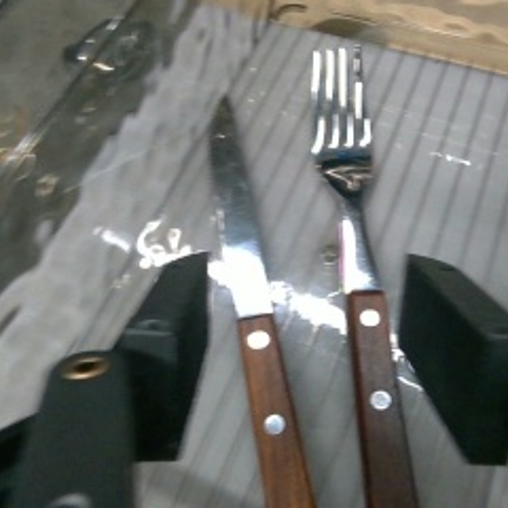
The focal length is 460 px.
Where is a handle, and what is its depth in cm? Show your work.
Location: (278, 437)
Opposite edges: (253, 417), (293, 409)
Apparent size = sqrt((293 - 253)^2 + (417 - 409)^2) = 41 px
Real size ≈ 1.3 cm
Distance from the camera = focal length * real size / apparent size = 460 * 1.3 / 41 = 14.6 cm
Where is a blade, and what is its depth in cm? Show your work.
Location: (236, 221)
Opposite edges: (219, 211), (253, 205)
Apparent size = sqrt((253 - 219)^2 + (211 - 205)^2) = 35 px
Real size ≈ 1.4 cm
Distance from the camera = focal length * real size / apparent size = 460 * 1.4 / 35 = 18.4 cm
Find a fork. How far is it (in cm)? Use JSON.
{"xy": [343, 123], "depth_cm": 20.4}
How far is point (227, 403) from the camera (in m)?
0.160
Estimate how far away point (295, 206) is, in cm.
19.0
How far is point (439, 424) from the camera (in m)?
0.152
